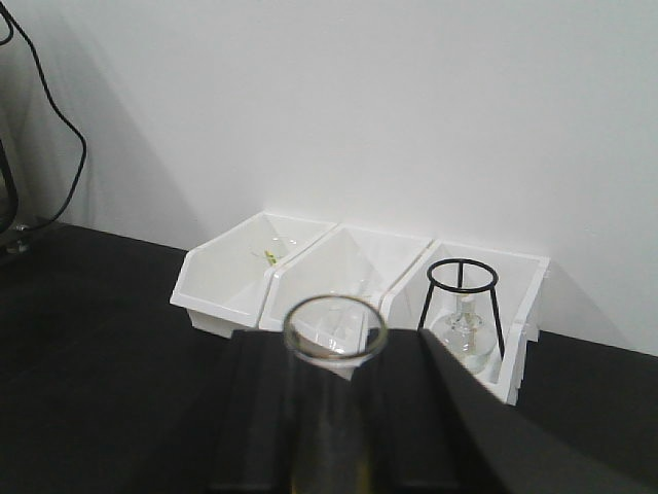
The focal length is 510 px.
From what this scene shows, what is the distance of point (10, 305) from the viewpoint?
87.9cm

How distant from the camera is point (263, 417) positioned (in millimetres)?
86

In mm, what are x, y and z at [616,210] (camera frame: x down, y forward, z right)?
(-25, 615, 344)

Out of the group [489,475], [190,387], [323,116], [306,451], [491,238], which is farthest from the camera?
[323,116]

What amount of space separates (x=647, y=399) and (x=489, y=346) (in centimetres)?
17.9

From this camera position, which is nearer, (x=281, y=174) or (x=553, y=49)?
(x=553, y=49)

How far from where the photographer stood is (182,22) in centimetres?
83.3

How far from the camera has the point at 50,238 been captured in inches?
45.64

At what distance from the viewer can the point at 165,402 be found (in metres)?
0.62

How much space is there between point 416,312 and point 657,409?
281 mm

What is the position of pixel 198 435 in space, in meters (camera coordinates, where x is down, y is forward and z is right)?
(0.033, 0.082, -0.021)

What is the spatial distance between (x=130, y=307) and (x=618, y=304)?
726mm

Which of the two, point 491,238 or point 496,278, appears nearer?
point 496,278

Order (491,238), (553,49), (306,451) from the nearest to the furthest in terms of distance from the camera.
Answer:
(306,451) → (553,49) → (491,238)

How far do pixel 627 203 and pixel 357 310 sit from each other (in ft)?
1.99

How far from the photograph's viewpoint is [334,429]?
0.09m

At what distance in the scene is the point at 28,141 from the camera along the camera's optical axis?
1171mm

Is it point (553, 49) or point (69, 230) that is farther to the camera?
point (69, 230)

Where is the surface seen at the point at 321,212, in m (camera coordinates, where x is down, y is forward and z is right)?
(-0.031, 0.838, -0.013)

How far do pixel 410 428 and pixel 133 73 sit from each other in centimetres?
97.9

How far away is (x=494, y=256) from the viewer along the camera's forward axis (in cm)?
70.5

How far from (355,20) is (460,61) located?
0.509 ft

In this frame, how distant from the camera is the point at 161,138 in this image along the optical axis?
0.96 metres
